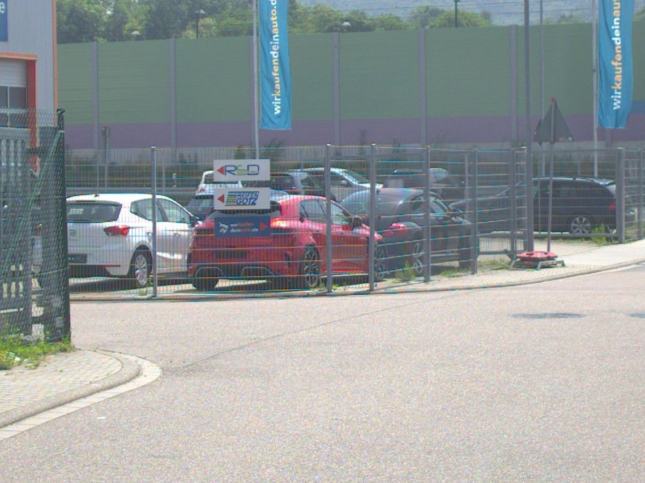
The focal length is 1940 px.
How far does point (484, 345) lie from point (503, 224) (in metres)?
15.7

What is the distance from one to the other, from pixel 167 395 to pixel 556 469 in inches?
152

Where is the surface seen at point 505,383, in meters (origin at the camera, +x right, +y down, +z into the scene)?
(1.37, 1.06, 14.55)

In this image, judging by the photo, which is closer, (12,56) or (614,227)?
(614,227)

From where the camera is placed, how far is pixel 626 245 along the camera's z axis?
136 ft

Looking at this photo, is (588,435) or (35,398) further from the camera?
(35,398)

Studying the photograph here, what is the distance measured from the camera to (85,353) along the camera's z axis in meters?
16.6

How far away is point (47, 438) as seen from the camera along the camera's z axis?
11.3m

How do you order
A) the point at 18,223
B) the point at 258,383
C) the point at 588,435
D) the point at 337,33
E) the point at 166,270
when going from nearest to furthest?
the point at 588,435 → the point at 258,383 → the point at 18,223 → the point at 166,270 → the point at 337,33

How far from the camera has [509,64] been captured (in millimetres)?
76575

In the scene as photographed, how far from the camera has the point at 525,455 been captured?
35.2 ft

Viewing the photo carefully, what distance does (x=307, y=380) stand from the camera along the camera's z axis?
14625 mm

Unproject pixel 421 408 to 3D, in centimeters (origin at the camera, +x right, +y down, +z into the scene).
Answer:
(65, 110, 1284)

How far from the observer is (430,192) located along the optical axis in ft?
96.8

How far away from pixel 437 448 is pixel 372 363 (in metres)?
4.83

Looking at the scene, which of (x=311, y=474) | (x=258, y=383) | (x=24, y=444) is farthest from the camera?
(x=258, y=383)

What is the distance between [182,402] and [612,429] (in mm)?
2907

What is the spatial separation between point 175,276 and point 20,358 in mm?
12358

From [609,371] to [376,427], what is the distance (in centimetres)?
411

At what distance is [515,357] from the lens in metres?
16.5

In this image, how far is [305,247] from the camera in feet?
91.4

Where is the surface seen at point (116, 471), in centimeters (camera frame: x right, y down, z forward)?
(-106, 117, 995)

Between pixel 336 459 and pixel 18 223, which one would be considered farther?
pixel 18 223
